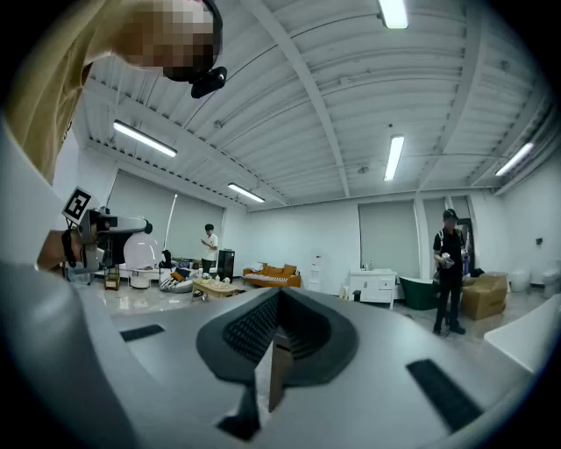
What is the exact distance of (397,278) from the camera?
2.323 metres

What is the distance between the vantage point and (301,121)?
147.1 cm

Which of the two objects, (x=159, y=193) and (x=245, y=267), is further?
(x=245, y=267)

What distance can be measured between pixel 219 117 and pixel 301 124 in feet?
3.627

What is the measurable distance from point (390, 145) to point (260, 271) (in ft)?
13.891

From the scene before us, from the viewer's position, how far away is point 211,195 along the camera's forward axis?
13.008 ft

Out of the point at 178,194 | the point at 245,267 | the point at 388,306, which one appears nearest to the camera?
the point at 388,306

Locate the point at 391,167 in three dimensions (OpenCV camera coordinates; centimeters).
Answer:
(178.3, -87.7, 164.3)

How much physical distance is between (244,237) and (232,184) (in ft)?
8.737

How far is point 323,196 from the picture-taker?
11.507 feet

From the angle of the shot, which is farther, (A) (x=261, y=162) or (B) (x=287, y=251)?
(B) (x=287, y=251)

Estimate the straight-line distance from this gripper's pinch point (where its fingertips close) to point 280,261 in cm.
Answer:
404.9

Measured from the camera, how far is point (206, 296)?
2398mm

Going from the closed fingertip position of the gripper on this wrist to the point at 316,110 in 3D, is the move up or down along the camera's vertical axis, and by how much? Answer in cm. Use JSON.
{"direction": "up", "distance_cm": 141.0}

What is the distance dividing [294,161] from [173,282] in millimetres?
3626

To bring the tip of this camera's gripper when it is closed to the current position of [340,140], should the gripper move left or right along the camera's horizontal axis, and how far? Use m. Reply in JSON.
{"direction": "right", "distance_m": 0.935}

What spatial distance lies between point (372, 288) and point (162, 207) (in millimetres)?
5467

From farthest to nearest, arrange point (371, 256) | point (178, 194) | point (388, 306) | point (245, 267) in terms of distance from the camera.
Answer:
point (245, 267)
point (178, 194)
point (371, 256)
point (388, 306)

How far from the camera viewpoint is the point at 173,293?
2183mm

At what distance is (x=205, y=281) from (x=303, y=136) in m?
2.867

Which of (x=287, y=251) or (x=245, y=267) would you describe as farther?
(x=245, y=267)

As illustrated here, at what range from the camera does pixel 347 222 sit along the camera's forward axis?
10.561ft

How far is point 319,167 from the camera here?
2.415 m

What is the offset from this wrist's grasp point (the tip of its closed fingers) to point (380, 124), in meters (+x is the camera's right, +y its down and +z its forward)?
(1.366, -1.376, 1.153)

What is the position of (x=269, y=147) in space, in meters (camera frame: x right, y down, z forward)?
(-0.154, -1.239, 2.005)

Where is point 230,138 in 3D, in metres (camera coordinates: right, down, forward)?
(-0.752, -1.322, 1.813)

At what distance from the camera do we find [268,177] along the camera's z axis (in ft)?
9.658
